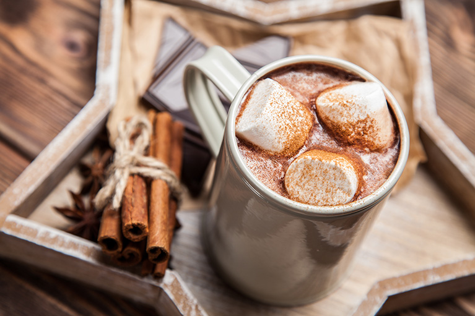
Any idea how wide the cinnamon stick at (173, 202) is? Measure in inches. Just the number.
0.5
which of the twine string at (134, 163) and the ceramic mug at (265, 217) does the camera see from farther away
twine string
How wide should I open the fingers to get around the bundle of cinnamon sticks at (146, 206)? Measure in inches. Just the number.
1.3
Is the breadth of the hot chocolate at (317, 135) smaller than 2 inches?
Nope.
For this image, determine the depth of the bundle of cinnamon sticks at (146, 206). Measure in inches. Just the number.
13.4
